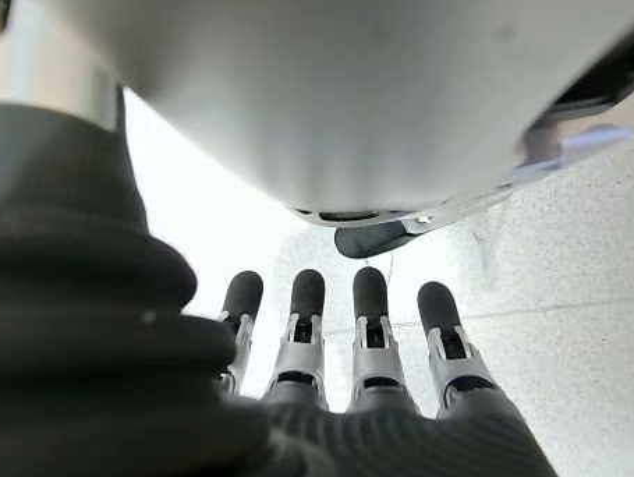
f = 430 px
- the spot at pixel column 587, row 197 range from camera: 19.4 inches
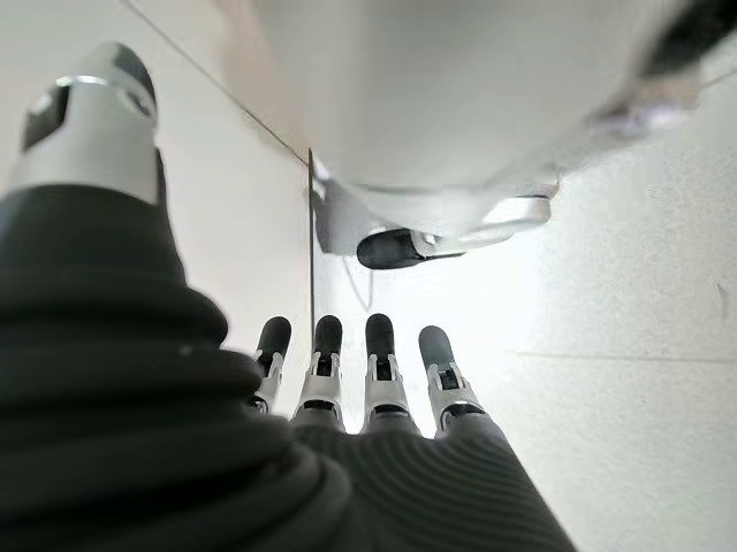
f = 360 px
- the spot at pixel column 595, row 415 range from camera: 22.0 inches
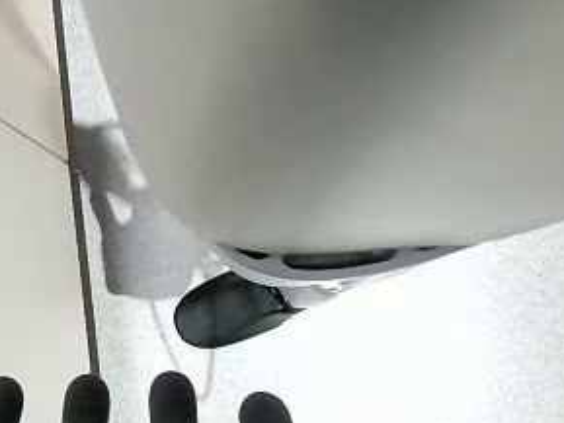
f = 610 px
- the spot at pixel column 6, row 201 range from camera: 15.3 inches
